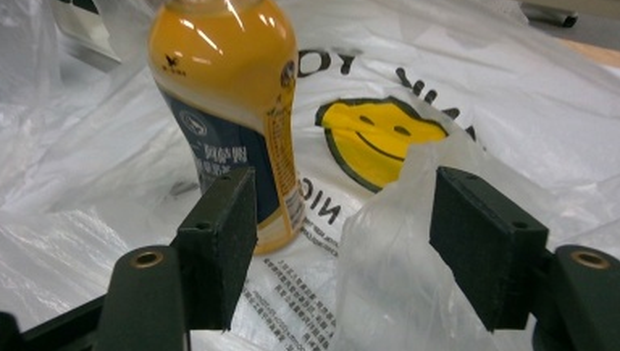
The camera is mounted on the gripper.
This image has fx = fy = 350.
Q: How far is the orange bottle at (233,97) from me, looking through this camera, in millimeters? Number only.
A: 131
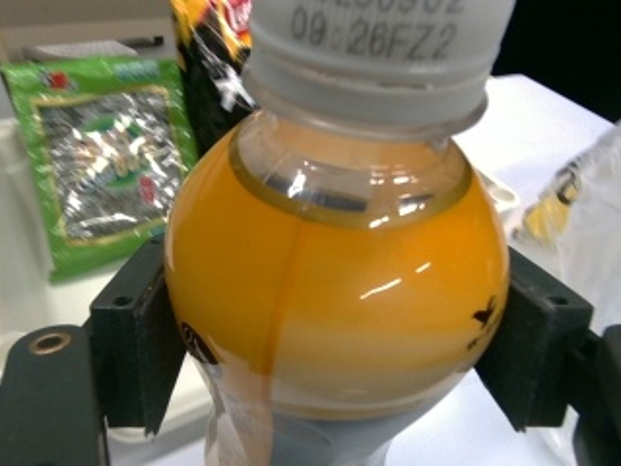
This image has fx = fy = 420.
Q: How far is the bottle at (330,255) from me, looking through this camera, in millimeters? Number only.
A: 60
